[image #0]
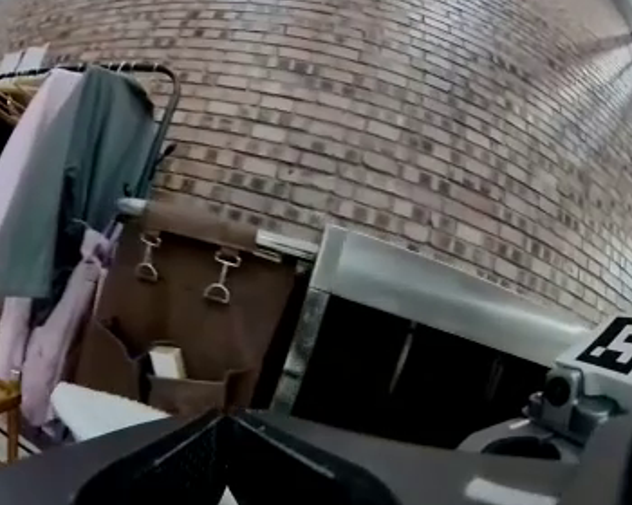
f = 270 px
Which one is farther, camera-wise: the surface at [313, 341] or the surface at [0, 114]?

The surface at [0, 114].

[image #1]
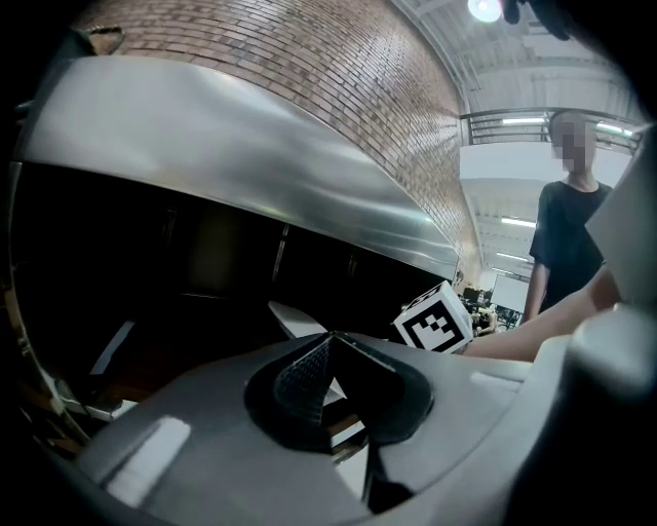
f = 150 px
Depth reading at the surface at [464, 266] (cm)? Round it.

Roughly 281 centimeters.

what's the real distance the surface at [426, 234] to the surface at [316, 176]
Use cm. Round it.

Roughly 19 centimeters.

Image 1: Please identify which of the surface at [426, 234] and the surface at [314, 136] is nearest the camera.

The surface at [314, 136].

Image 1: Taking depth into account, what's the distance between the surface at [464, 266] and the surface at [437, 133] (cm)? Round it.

Roughly 289 centimeters.

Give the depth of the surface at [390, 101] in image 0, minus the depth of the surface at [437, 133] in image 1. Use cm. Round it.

-24 centimeters.

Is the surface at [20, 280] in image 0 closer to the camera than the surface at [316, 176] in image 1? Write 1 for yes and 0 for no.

0

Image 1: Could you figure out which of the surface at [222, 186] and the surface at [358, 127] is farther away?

The surface at [358, 127].

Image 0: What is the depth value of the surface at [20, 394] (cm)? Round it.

Roughly 26 centimeters.

